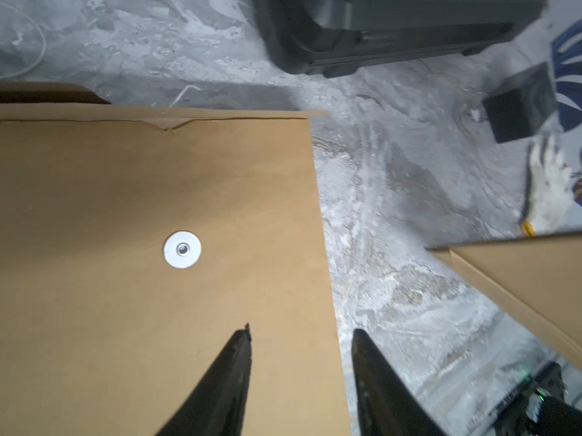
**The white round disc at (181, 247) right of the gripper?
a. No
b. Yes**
a

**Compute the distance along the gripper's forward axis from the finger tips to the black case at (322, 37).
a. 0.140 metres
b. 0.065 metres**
a

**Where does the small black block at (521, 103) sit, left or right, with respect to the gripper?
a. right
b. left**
a

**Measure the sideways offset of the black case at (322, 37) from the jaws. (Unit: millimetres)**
Right by 15 millimetres

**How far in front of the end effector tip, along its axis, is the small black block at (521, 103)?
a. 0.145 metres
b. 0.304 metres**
b

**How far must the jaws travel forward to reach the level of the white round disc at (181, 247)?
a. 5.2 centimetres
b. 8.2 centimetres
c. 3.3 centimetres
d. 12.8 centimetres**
b

